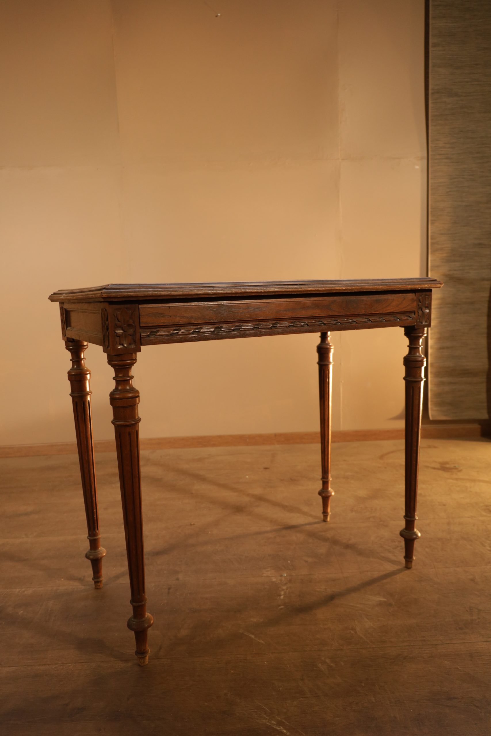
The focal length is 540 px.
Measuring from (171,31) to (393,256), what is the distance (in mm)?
1758

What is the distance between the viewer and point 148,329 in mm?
1163

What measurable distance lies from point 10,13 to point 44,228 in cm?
114

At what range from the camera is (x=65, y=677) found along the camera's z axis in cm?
126

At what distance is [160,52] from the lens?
297 centimetres

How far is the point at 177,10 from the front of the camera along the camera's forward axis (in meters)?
2.95

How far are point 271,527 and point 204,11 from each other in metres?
2.74

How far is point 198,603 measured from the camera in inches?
61.2

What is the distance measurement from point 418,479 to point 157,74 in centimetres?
255

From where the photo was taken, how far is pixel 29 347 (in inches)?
123

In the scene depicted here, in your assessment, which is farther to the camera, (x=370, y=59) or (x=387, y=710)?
(x=370, y=59)

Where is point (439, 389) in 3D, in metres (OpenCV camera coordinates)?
(1.16, 0.13, 3.21)

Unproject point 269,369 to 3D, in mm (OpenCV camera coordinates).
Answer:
(142, 8, 3221)

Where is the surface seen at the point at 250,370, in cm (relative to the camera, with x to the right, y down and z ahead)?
(3, 1, 321)

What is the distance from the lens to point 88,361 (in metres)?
3.12

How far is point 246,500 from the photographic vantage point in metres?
2.34

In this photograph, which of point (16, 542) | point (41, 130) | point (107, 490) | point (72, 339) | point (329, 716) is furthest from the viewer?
point (41, 130)

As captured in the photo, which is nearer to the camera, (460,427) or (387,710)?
(387,710)

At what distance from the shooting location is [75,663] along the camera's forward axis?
1309 mm

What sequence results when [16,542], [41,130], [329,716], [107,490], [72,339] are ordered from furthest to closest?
[41,130], [107,490], [16,542], [72,339], [329,716]

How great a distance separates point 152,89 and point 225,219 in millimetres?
813

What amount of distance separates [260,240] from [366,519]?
172 cm
